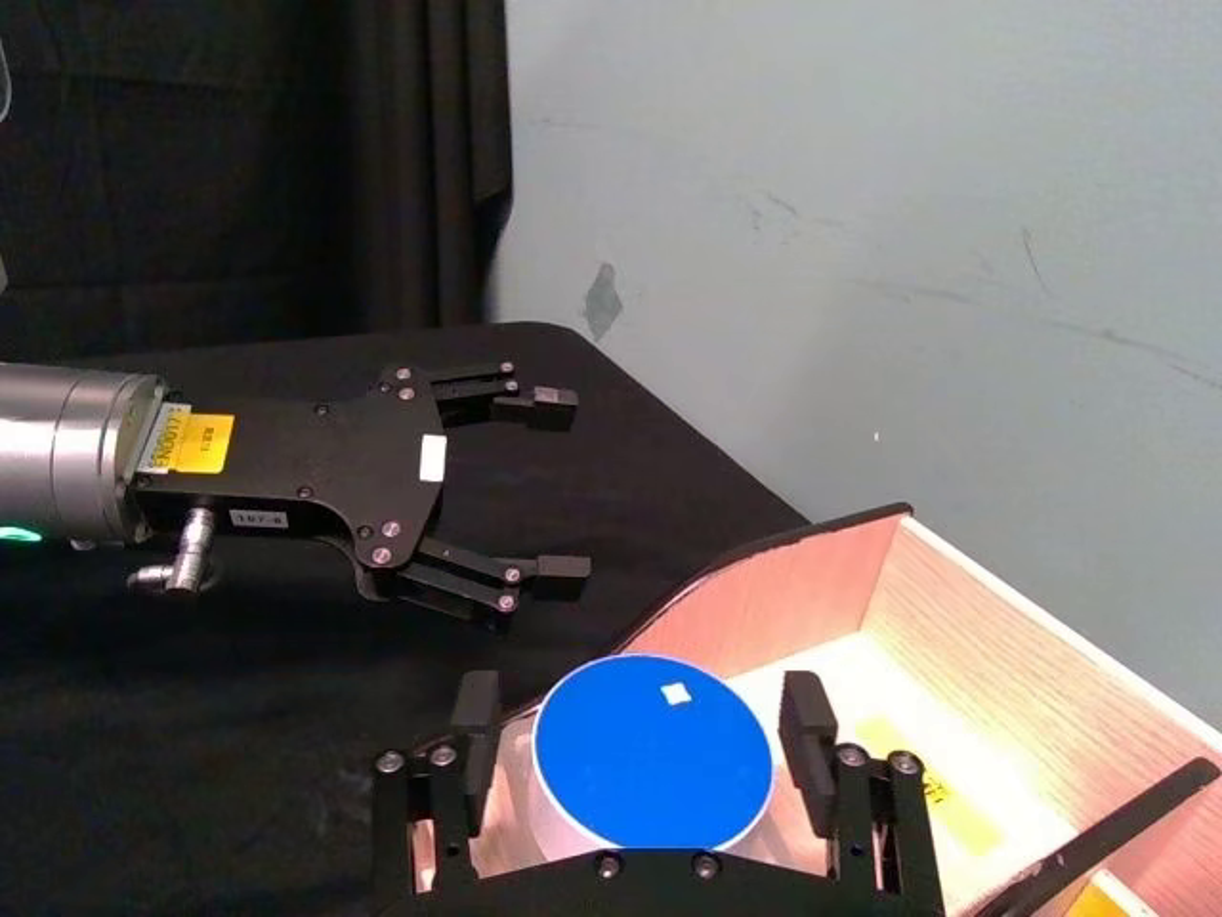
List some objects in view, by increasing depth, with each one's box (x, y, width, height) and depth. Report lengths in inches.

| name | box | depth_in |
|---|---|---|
| wooden box | [472, 512, 750, 403] | 9.0 |
| black curtain | [0, 0, 512, 361] | 28.8 |

